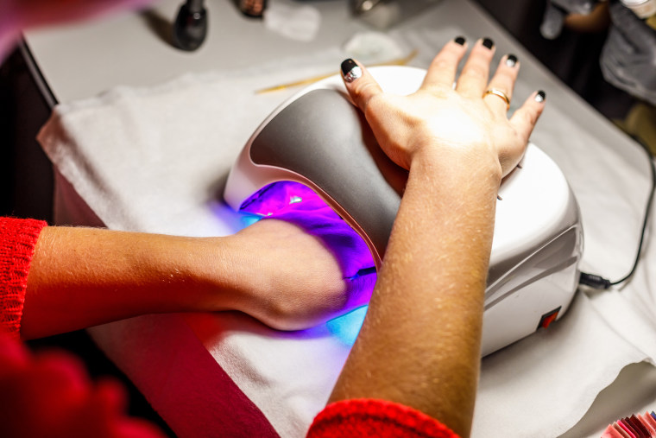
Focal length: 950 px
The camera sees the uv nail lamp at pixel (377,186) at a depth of 501 millimeters.
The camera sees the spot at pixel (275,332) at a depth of 510 millimeters.
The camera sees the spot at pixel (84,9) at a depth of 252 millimeters.
